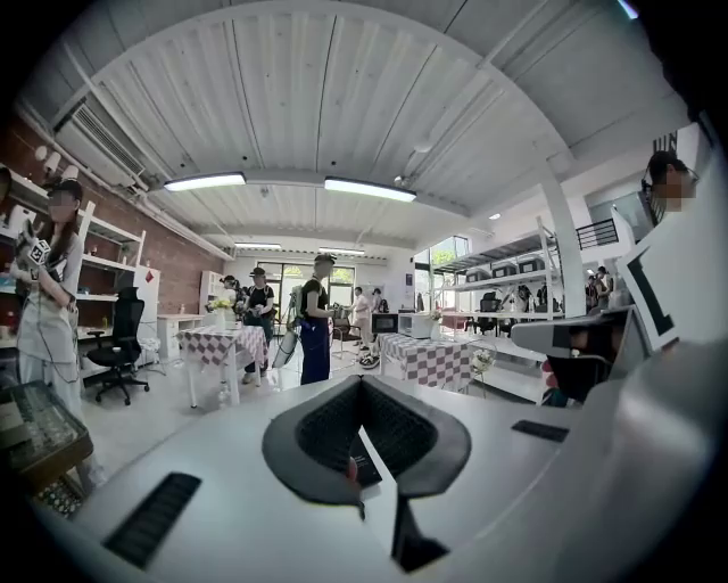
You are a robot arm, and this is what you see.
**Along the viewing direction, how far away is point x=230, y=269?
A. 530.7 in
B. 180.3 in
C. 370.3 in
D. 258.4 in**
B.

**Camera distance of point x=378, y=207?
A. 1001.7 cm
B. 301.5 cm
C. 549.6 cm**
B.

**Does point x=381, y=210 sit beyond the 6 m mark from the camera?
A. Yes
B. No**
B.

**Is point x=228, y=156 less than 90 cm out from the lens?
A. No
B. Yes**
A.

